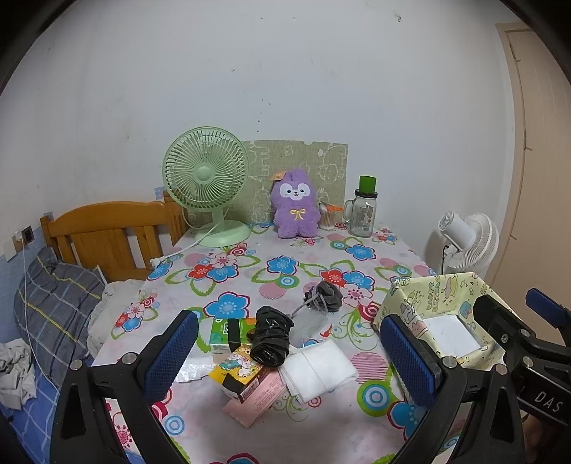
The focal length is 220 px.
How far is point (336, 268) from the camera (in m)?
0.502
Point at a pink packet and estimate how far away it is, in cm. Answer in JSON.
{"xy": [246, 411], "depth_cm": 20.0}
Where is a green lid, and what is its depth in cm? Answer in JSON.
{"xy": [367, 182], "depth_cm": 60.2}
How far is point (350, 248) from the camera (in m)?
0.592
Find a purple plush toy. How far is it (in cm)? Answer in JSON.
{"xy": [292, 195], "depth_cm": 63.9}
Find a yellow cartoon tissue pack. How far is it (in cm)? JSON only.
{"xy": [238, 374], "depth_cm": 22.4}
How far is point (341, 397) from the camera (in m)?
0.225
